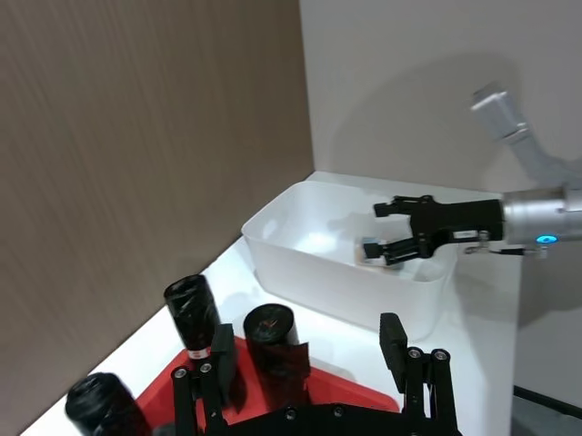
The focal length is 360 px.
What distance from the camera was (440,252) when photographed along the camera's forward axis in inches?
23.02

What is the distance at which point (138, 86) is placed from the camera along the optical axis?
19.11 inches

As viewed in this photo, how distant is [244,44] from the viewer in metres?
0.65

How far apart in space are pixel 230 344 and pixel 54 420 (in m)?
0.42

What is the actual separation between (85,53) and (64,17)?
0.126ft

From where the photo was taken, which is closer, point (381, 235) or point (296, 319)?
point (296, 319)

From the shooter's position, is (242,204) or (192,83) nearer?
(192,83)

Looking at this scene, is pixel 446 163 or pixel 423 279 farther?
pixel 446 163

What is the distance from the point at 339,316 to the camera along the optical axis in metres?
0.51

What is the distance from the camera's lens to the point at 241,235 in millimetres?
743

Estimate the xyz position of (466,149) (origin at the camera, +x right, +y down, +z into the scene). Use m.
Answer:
(0.362, -0.133, 0.742)

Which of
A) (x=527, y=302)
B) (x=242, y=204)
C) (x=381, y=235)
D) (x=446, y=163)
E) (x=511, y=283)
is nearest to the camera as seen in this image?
(x=511, y=283)

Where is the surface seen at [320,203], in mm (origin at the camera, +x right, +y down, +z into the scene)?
(52, -19, 663)

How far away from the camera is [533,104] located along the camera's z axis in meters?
0.64

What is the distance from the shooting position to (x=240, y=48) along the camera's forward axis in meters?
0.64

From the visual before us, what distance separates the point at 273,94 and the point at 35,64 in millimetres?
453

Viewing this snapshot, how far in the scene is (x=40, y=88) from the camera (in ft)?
1.27

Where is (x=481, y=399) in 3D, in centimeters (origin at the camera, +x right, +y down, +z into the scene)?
(20.7, 20.4, 38.9)

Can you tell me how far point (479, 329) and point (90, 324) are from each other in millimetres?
519

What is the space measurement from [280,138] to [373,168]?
0.800 ft

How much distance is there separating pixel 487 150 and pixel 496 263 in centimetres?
26.6

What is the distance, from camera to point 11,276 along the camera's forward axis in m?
0.39

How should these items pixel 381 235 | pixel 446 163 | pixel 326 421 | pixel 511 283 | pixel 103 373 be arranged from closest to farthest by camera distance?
pixel 326 421
pixel 103 373
pixel 511 283
pixel 381 235
pixel 446 163
